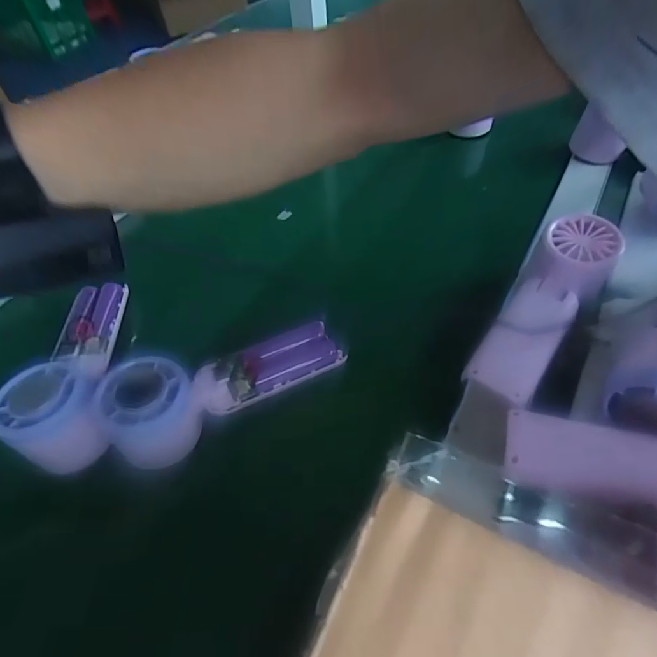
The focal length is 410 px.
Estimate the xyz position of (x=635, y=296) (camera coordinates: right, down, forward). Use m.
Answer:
(0.242, -0.025, 0.326)

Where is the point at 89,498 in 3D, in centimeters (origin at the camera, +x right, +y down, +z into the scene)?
(-20.5, 14.6, 35.5)

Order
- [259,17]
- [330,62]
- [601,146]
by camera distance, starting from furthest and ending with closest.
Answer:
[259,17]
[601,146]
[330,62]

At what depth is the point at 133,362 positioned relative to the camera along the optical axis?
265mm

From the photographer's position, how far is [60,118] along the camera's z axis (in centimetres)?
18.0

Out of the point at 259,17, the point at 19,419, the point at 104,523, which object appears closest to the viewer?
the point at 19,419

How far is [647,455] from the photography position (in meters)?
0.223

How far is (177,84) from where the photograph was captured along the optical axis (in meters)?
0.199

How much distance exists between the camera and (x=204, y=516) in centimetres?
37.1

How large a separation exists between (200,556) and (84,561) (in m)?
0.091

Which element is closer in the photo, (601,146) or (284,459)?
(284,459)

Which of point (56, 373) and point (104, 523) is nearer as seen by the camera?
point (56, 373)

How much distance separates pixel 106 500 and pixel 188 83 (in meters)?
0.333

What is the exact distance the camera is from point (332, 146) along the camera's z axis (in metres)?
0.239

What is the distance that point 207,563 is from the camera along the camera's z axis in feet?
1.178

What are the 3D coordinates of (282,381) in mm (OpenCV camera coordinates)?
(-32, 37, 293)

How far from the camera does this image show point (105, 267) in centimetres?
20.3

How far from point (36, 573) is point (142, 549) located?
7.8cm

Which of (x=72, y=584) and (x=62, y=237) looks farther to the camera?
(x=72, y=584)

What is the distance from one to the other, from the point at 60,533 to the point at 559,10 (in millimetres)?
469

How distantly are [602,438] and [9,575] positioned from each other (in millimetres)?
432

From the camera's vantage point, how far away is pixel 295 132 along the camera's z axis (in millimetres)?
222

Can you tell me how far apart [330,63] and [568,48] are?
0.104 metres
